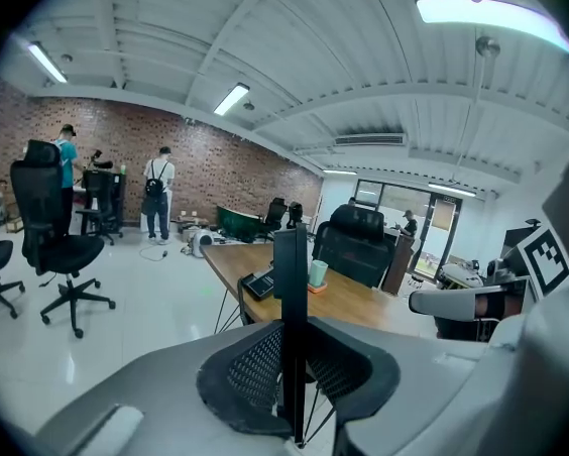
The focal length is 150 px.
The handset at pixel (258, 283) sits 46 centimetres from the camera.
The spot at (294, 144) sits 387 centimetres from the camera.
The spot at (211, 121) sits 275 centimetres from the camera.
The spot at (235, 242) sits 300 centimetres from the camera.
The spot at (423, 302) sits 13 centimetres from the camera.
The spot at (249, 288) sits 45 centimetres from the camera.
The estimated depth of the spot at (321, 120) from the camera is 253 centimetres.
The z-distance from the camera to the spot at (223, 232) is 316 centimetres.
